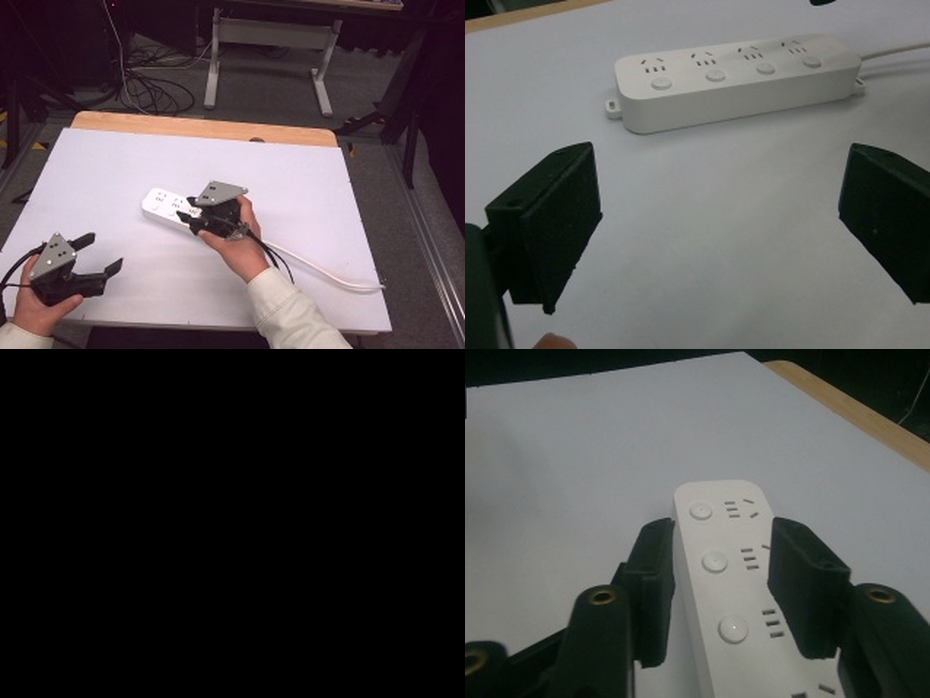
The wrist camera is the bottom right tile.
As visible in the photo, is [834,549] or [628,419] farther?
[628,419]

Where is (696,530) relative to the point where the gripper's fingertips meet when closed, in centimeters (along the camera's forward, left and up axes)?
(9.1, 0.6, 0.4)

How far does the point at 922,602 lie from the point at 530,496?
304 mm

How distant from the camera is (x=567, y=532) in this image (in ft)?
0.762

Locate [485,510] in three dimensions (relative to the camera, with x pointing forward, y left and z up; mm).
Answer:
(238, 164, 10)

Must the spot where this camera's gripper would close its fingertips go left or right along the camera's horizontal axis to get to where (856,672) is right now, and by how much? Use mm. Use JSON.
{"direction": "right", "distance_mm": 29}

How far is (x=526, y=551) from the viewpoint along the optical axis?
217 millimetres

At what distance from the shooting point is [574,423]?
0.327 m

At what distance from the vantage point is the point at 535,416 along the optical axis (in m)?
0.329

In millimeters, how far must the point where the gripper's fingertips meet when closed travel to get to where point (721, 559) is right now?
76

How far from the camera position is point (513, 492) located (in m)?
0.254

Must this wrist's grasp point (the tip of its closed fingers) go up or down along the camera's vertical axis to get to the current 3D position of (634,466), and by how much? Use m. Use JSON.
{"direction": "up", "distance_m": 0.062}

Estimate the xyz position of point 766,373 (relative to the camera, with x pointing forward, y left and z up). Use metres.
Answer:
(0.458, -0.099, 0.217)

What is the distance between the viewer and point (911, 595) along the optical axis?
22.6 centimetres

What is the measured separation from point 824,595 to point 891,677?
25mm

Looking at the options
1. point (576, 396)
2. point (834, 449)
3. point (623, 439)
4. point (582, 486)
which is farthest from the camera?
point (576, 396)

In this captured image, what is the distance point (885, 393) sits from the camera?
1529mm

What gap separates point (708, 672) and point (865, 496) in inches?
9.02

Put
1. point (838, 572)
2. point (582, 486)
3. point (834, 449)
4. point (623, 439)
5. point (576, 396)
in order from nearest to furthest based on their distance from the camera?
point (838, 572)
point (582, 486)
point (623, 439)
point (834, 449)
point (576, 396)

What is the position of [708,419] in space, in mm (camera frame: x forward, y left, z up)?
(358, -12, 118)

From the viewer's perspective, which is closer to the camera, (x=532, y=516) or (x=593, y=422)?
(x=532, y=516)

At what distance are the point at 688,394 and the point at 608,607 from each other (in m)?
0.374

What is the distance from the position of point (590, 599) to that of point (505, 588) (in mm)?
166

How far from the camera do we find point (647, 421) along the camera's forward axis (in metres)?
0.345

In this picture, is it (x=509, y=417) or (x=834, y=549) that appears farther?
(x=509, y=417)

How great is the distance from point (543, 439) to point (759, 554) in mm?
241

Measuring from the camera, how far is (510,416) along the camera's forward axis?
325 millimetres
